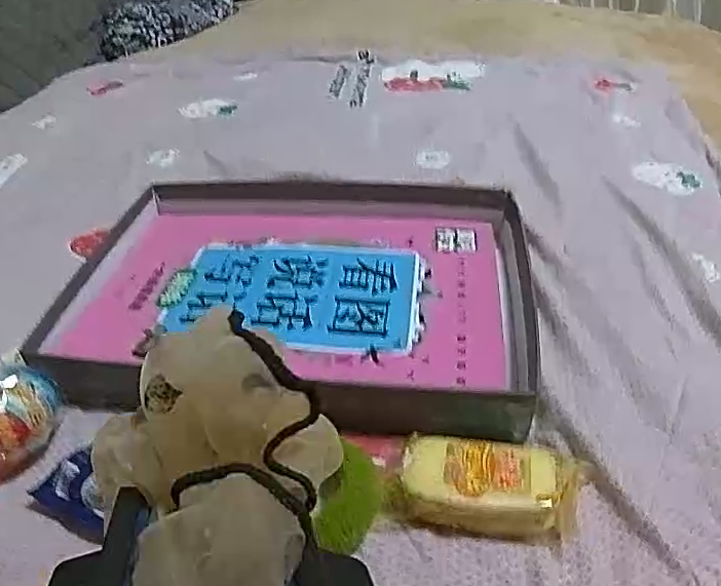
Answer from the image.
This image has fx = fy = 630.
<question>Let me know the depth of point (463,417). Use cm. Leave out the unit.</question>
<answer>31.8</answer>
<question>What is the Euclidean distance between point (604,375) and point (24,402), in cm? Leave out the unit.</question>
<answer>32.9</answer>
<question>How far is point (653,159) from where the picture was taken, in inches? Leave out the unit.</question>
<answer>23.6</answer>
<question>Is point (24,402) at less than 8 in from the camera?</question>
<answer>No</answer>
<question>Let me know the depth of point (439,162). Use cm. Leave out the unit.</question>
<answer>57.9</answer>
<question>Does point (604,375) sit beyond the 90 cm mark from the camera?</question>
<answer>No</answer>
